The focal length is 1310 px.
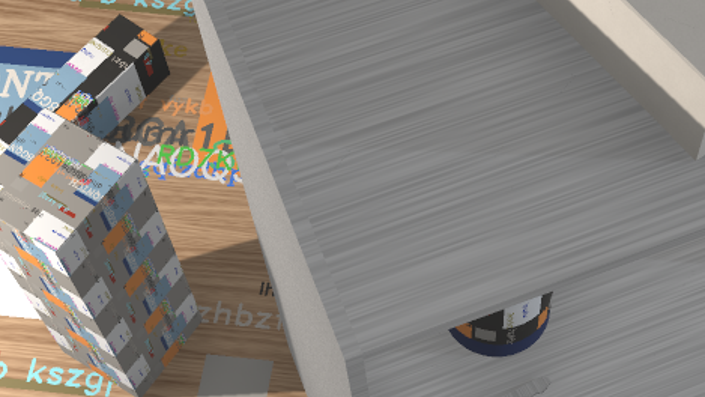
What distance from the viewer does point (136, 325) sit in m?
0.83

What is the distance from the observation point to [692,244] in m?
0.67

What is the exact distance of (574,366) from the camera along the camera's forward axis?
2.105ft

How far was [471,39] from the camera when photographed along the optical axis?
0.48 meters

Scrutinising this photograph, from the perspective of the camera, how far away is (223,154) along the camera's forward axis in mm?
984

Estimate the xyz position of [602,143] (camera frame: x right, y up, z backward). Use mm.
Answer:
(87, 19, -453)

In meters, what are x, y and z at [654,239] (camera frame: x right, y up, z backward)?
(0.101, -0.014, -0.432)

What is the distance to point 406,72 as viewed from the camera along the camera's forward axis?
0.47 m

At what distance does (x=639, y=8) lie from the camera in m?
0.43

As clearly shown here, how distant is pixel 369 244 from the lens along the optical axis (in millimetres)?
439
